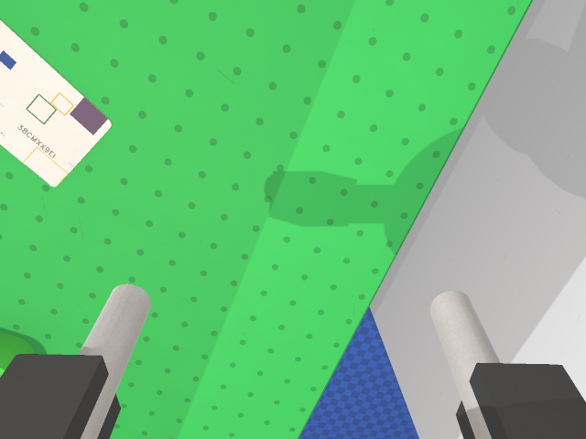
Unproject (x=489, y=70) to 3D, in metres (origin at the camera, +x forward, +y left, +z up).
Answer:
(0.228, -0.107, 0.081)

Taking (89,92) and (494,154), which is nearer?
(89,92)

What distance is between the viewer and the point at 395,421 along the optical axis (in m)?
1.296

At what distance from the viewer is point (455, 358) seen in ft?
0.414

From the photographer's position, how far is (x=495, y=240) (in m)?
0.615

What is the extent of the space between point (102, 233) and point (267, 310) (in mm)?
114

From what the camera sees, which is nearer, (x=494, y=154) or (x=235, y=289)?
(x=235, y=289)

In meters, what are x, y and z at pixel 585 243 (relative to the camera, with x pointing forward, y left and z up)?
(0.465, -0.327, -0.027)

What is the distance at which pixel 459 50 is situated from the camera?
0.223 m

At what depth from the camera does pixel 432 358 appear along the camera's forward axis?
0.661 m

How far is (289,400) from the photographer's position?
30.3 cm

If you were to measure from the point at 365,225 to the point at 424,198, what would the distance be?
39mm

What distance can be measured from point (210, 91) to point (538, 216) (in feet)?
1.622

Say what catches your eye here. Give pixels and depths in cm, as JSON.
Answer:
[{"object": "card", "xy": [43, 112], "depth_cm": 22.7}]

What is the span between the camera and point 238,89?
227mm

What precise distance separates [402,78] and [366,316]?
3.297 feet

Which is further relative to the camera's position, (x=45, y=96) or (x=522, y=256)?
(x=522, y=256)

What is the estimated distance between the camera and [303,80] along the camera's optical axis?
8.91 inches
